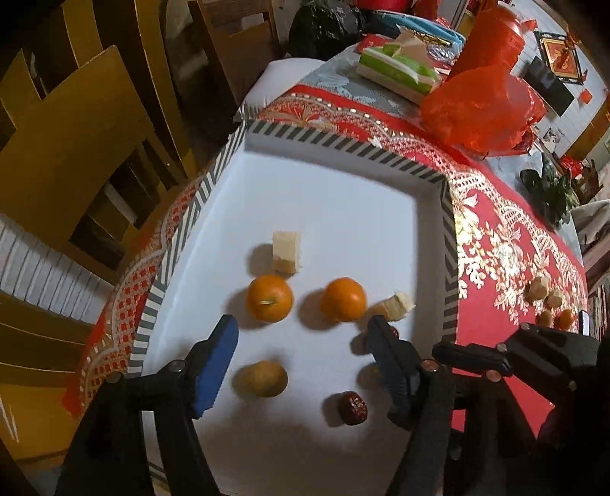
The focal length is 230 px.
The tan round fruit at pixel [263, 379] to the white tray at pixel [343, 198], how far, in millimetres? 173 millimetres
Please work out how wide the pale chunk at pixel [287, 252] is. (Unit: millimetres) 19 millimetres
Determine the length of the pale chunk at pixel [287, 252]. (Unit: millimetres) 33 millimetres
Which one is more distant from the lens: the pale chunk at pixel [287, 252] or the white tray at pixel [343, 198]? the white tray
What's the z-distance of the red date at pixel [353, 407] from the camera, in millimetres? 137 millimetres
